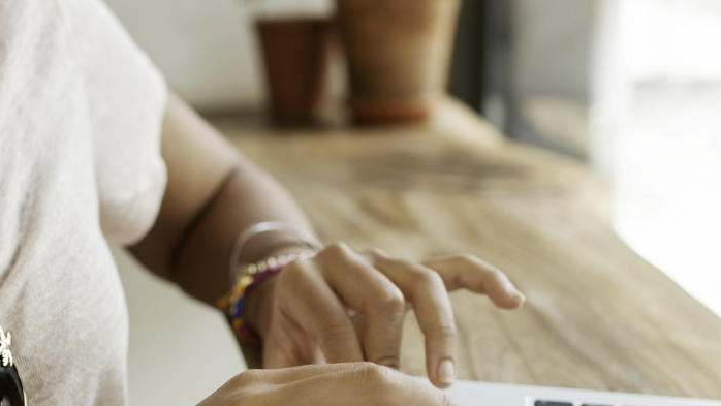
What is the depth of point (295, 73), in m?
2.006
